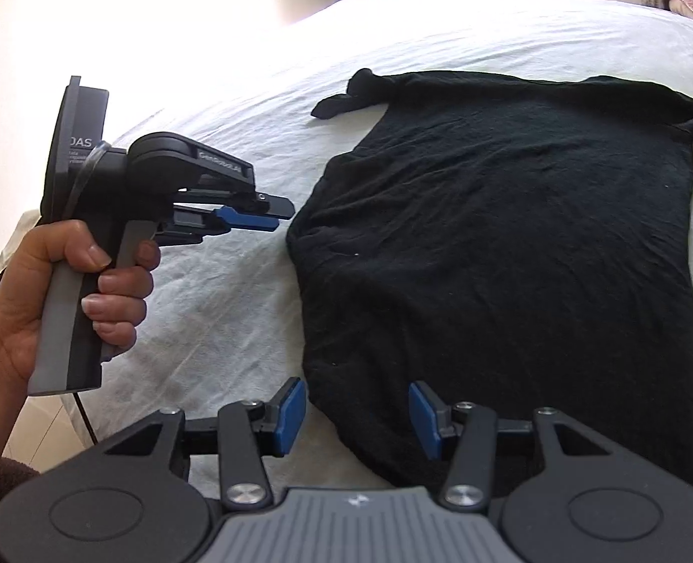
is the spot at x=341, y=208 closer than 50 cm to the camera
yes

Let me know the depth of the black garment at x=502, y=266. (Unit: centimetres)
22.3 cm

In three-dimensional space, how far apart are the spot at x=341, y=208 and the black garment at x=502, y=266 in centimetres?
14.5 cm

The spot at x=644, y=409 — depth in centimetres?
13.5 cm

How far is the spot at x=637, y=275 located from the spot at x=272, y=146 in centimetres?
42.5 cm

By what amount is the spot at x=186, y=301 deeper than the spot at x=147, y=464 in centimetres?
24.2 cm

